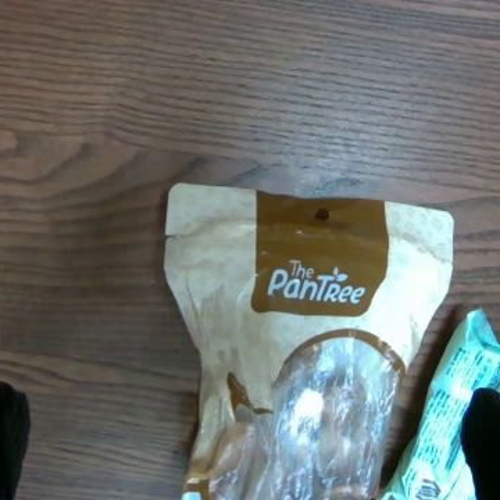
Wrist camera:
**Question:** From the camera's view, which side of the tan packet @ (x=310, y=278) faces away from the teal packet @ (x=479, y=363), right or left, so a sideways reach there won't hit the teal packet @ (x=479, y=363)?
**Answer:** left

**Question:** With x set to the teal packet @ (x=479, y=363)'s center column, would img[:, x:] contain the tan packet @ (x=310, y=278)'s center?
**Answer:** no

